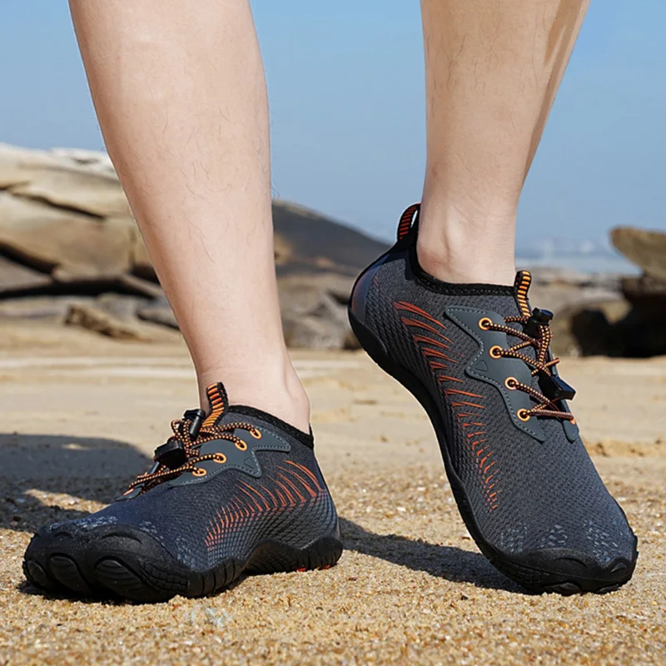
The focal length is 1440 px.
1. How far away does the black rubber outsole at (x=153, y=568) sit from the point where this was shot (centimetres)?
about 94.5cm
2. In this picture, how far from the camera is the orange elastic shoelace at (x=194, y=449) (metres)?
about 1.039m
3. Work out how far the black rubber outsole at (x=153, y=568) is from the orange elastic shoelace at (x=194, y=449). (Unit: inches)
about 4.7in
